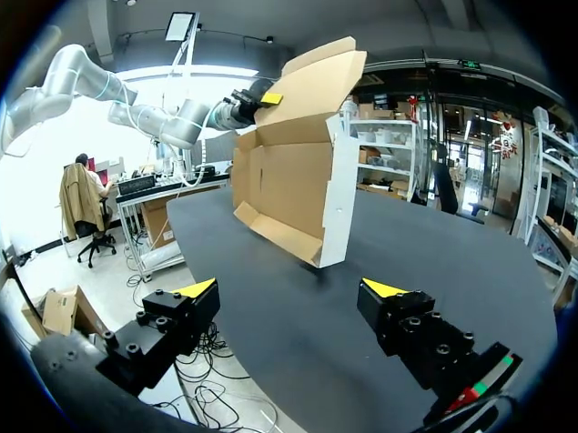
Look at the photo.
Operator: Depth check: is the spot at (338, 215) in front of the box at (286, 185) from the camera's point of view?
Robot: Yes.
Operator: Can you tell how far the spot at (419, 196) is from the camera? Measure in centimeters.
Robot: Estimated at 226.4 centimeters.
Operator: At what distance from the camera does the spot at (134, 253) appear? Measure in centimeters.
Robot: Looks like 108.1 centimeters.
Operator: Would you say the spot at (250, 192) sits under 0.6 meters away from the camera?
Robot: Yes.
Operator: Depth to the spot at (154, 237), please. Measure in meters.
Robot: Looks like 1.309 meters.
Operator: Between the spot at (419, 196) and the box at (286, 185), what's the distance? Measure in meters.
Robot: About 2.690 meters.
